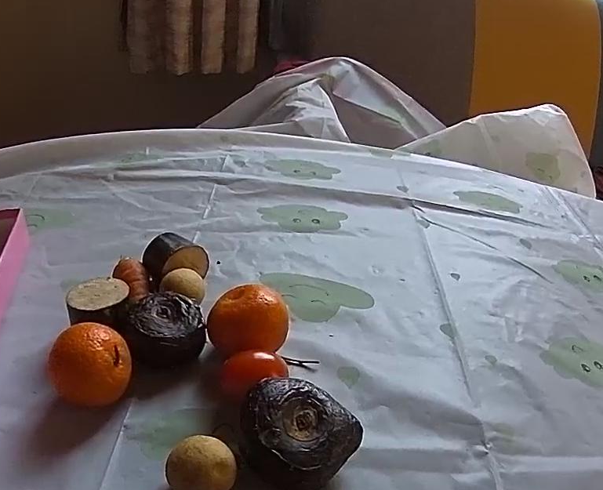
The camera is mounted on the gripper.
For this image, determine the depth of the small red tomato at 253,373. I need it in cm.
Approx. 20.2 cm
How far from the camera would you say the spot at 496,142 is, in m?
Approx. 0.648 m
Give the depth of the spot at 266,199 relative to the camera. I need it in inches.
Approx. 15.6 in
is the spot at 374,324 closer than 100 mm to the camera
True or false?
False
